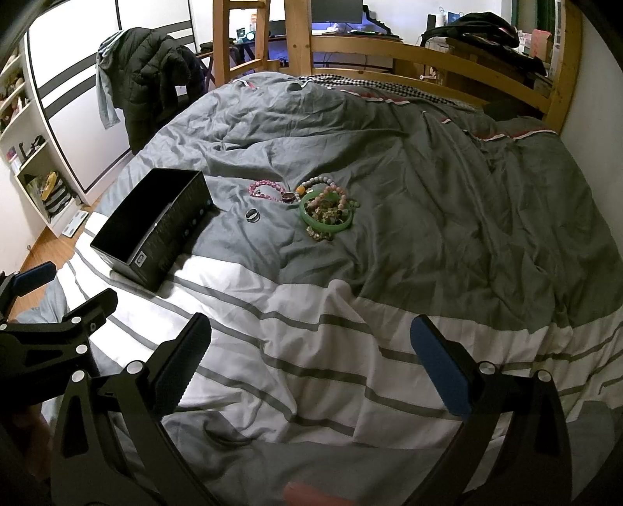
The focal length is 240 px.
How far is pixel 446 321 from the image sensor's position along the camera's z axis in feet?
0.717

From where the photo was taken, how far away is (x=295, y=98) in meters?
0.402

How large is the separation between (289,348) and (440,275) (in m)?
0.190

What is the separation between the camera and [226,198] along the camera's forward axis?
367mm

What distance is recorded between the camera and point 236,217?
327mm

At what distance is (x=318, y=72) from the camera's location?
78.2 cm

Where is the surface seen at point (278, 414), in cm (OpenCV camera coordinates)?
(-3.2, 15.5, 18.9)

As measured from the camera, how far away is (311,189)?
1.213 feet

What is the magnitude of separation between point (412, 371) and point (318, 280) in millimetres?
142

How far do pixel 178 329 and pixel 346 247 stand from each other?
225mm

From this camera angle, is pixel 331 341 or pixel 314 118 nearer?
pixel 331 341

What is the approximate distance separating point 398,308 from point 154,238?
0.982 ft

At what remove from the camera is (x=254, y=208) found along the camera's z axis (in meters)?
0.342

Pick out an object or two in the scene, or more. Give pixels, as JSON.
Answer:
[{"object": "metal ring", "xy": [252, 215]}, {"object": "pink bead bracelet", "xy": [267, 191]}, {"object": "green bangle", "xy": [327, 218]}, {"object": "open black box", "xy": [156, 224]}]

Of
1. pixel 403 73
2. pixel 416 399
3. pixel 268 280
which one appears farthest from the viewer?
pixel 403 73

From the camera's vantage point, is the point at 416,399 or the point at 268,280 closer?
the point at 416,399

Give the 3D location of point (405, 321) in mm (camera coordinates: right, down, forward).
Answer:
(98, 74, 232)

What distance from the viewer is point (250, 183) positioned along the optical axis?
38.0cm
